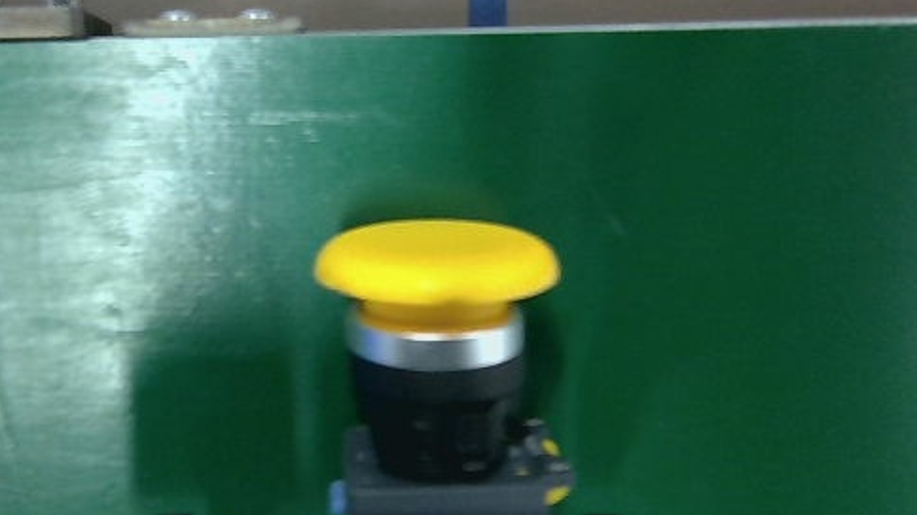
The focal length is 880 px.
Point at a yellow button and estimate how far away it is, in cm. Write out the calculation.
Location: (453, 273)
Opposite edges: (315, 274), (559, 274)
Span in the image = 559 - 315 = 244 px
Physical span ≈ 4.4 cm
Distance = focal length · physical span / span in the image = 880 · 4.4 / 244 = 15.9 cm
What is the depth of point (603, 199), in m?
0.167
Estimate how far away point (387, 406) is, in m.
0.150
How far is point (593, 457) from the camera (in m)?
0.174
